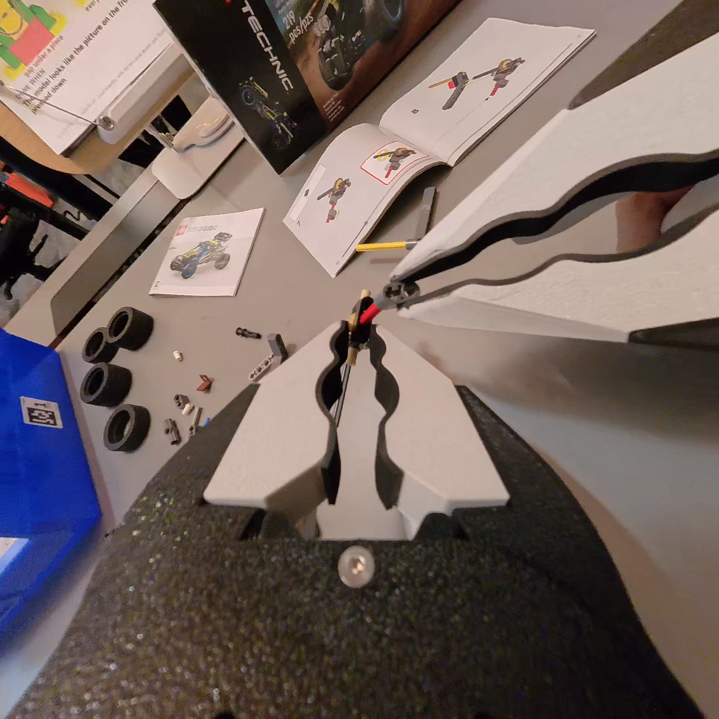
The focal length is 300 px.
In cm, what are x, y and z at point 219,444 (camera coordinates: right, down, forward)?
(-3.5, 2.1, 7.6)

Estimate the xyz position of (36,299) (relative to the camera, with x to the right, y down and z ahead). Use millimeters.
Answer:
(-515, -95, 481)

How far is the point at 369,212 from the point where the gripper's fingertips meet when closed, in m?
0.133

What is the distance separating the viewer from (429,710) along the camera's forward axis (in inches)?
1.46

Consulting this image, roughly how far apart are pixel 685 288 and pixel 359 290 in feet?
0.610

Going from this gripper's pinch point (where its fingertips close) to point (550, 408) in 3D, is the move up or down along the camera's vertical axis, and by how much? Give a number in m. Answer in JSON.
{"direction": "down", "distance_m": 0.041}

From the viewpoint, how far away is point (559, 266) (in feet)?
0.266

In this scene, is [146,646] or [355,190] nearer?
[146,646]

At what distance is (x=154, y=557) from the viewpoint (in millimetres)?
55

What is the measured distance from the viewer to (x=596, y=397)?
0.155m

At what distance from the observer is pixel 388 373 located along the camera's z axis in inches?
4.02

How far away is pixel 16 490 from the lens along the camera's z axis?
228 millimetres

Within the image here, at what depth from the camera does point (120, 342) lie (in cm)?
31.2

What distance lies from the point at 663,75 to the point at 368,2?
0.312m

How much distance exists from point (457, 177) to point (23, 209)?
6.742 ft

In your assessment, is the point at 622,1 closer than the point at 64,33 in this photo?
Yes

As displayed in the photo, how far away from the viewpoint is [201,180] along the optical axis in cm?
38.7

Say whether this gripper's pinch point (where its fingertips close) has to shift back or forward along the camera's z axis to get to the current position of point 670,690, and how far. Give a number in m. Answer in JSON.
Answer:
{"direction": "back", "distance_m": 0.112}

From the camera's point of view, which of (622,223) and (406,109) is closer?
(622,223)

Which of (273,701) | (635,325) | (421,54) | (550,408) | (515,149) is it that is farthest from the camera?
(421,54)

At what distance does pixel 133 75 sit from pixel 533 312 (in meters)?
0.399

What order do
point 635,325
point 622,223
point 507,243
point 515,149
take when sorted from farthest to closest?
1. point 515,149
2. point 507,243
3. point 622,223
4. point 635,325

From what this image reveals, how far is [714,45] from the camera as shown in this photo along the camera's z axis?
0.219ft

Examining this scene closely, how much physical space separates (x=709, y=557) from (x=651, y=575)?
0.022 metres

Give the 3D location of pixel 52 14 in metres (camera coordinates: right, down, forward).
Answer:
(-0.256, -0.288, 0.252)

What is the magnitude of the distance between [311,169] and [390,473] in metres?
0.332

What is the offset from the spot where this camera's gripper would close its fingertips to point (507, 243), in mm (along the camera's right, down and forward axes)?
(98, -63, 48)
